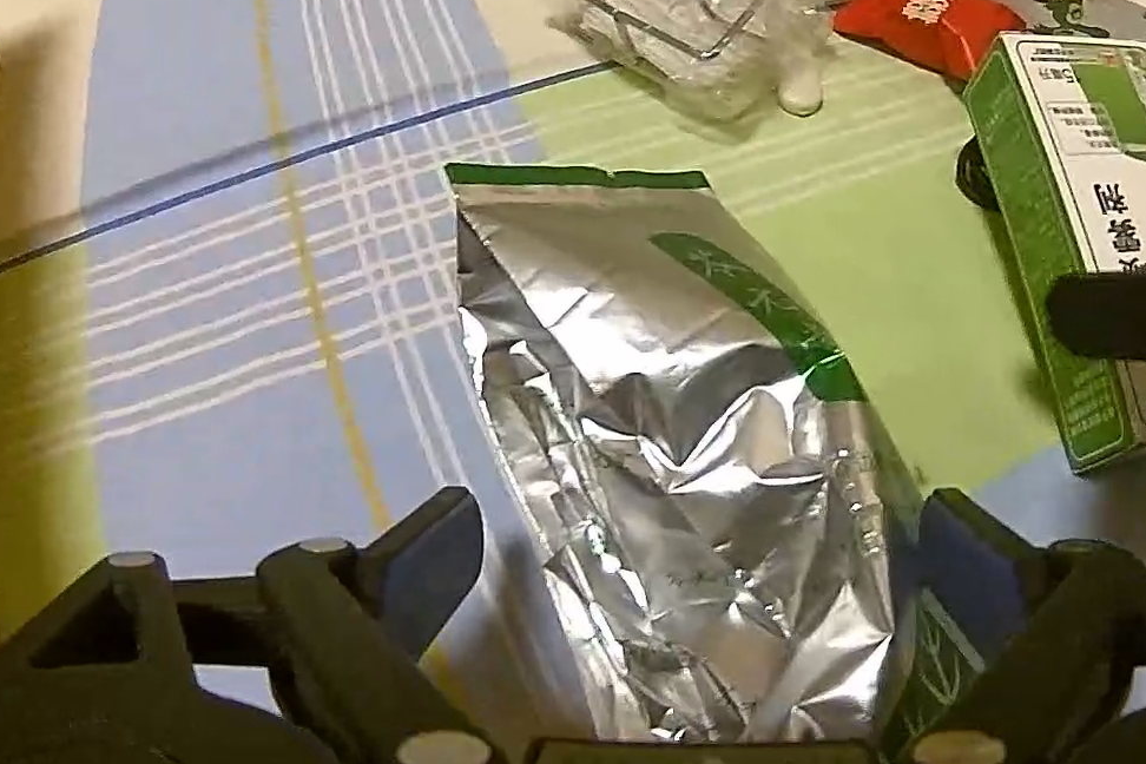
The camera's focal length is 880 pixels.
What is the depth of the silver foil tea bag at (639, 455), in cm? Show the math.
Physical size ≈ 5.8 cm
Edge pixels: (513, 487), (865, 398)
Apparent size = √((865 - 513)² + (487 - 398)²) = 363 px
Depth = focal length · physical size / apparent size = 880 · 5.8 / 363 = 14.1 cm
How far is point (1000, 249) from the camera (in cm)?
25.1
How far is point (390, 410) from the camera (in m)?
0.20
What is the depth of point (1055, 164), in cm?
20.3
